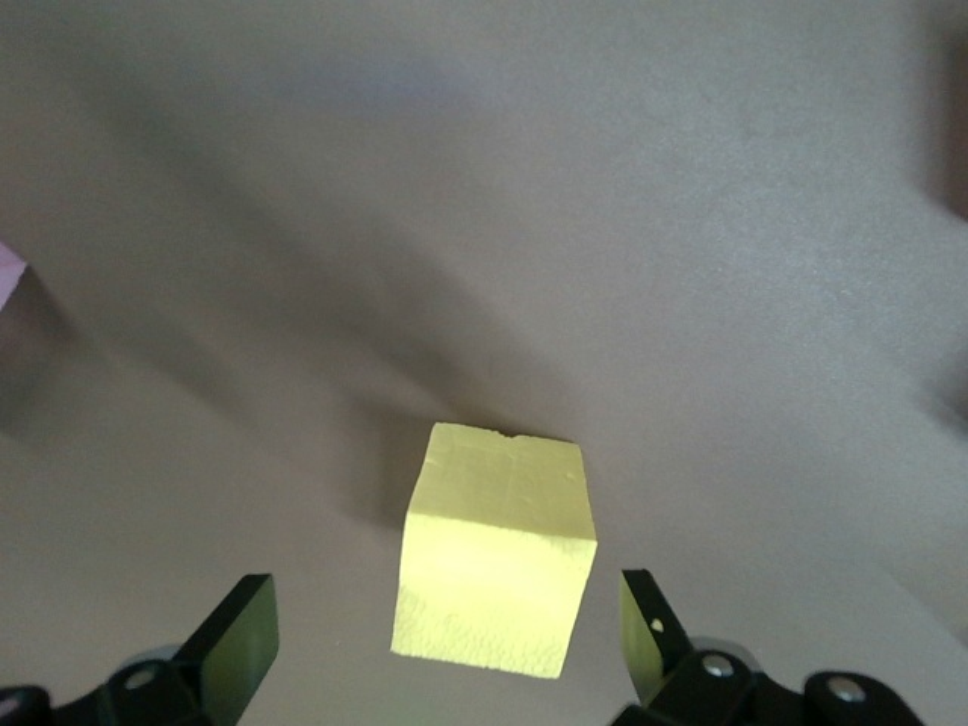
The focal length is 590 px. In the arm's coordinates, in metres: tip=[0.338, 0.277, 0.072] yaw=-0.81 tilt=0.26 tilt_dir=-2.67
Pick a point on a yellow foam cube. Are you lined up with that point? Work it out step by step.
Yellow foam cube: at (496, 548)
Where the gripper would land: (456, 534)
Gap right in the image ≈ 0.012 m
Gap up in the image ≈ -0.005 m
Image right, in the arm's axes = (cos(yaw), sin(yaw)) = (cos(-0.81), sin(-0.81)) = (0.689, -0.724)
Image up, in the arm's axes = (-sin(yaw), cos(yaw)) = (0.724, 0.689)
Move = gap right · image right + gap up · image up = 0.012 · (0.689, -0.724) + (-0.005) · (0.724, 0.689) = (0.005, -0.012) m
Target = tip + move = (0.338, 0.277) + (0.005, -0.012) = (0.343, 0.265) m
Length of the move = √(0.005² + (-0.012)²) = 0.013 m
Lined up (within 0.02 m)? 0.013 < 0.02, so yes
